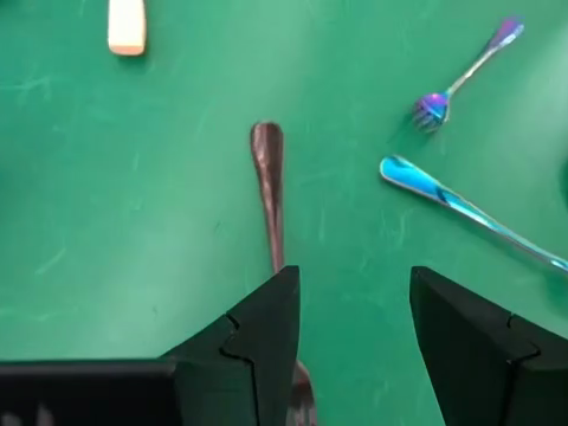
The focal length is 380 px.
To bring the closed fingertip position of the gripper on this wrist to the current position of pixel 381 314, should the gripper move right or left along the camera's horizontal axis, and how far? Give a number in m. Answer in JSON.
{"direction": "right", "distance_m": 0.033}

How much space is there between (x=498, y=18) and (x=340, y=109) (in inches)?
7.40

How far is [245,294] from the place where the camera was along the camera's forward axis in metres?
0.20

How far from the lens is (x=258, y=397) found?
6.2cm

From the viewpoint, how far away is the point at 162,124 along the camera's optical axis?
22.7 cm

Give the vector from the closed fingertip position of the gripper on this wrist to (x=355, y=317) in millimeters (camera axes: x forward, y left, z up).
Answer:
(94, -18, -36)

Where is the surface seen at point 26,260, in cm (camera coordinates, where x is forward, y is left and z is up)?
(19.1, 12.0, -2.3)

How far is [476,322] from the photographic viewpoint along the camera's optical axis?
0.07m

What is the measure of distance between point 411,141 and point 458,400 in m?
0.20

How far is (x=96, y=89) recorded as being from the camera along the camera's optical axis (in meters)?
0.23

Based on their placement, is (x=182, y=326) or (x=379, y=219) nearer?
(x=182, y=326)

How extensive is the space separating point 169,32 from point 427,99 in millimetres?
176

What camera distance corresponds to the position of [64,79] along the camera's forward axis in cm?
22.9

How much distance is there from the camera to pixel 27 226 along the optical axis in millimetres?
197

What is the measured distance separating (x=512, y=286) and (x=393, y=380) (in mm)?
98

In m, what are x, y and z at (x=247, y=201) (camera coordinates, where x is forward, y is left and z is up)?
(0.217, 0.019, 0.006)

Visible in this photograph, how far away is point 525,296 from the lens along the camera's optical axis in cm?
22.0

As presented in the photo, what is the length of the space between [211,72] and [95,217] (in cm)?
11.1

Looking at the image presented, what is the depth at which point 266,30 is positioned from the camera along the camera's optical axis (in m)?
0.27

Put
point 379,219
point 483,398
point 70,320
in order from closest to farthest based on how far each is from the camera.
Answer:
point 483,398, point 70,320, point 379,219

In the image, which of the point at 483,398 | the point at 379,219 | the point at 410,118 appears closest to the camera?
the point at 483,398

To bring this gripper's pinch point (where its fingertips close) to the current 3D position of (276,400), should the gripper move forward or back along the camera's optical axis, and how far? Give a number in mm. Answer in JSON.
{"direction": "back", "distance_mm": 33}

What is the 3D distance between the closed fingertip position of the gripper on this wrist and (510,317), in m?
0.04

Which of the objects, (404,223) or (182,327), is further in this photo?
(404,223)

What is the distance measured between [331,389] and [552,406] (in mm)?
154

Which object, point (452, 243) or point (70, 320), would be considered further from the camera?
point (452, 243)

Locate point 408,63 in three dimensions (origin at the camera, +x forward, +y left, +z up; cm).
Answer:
(27.5, -9.2, 11.1)
